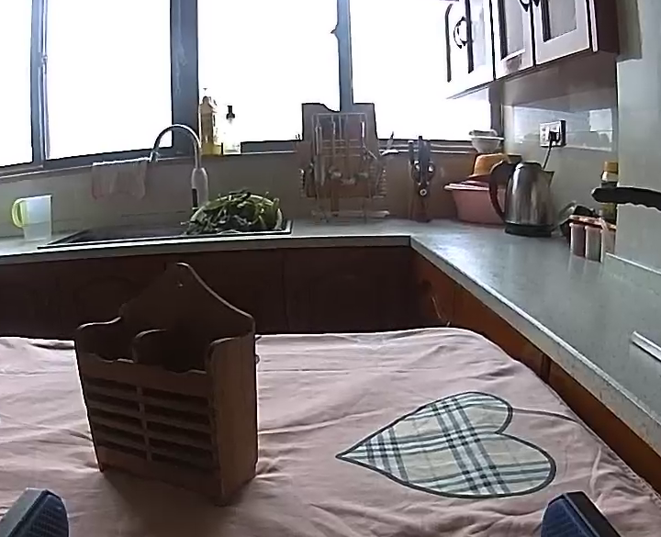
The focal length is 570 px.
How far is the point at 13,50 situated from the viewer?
2156mm

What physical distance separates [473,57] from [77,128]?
1.650m

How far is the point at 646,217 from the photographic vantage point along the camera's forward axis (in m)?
0.953

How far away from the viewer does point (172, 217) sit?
2104 millimetres

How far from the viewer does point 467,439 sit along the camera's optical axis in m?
0.521

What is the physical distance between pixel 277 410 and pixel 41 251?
1.293 m

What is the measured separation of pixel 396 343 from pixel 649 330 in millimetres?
375

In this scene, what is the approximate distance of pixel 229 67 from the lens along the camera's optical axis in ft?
7.428

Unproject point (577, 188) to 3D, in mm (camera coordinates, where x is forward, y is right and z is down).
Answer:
(1659, 780, -265)

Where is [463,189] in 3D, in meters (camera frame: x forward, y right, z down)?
(1.953, 0.468, -0.283)

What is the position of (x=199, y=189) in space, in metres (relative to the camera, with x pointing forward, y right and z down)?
(1.993, -0.467, -0.290)

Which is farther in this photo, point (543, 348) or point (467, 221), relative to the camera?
point (467, 221)

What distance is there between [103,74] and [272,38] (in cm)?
74.6

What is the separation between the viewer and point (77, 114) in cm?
224.9

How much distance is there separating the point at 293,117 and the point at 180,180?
1.800 ft

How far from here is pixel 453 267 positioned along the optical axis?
1177 mm

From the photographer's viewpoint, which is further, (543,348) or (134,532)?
(543,348)

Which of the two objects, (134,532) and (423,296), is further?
(423,296)

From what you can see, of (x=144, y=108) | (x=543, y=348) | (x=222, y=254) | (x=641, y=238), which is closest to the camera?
(x=543, y=348)

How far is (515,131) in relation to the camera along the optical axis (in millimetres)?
2191

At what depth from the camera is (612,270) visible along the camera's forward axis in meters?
1.076

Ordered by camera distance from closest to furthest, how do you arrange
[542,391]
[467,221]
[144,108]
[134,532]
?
[134,532] → [542,391] → [467,221] → [144,108]

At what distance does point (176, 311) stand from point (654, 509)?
1.483ft
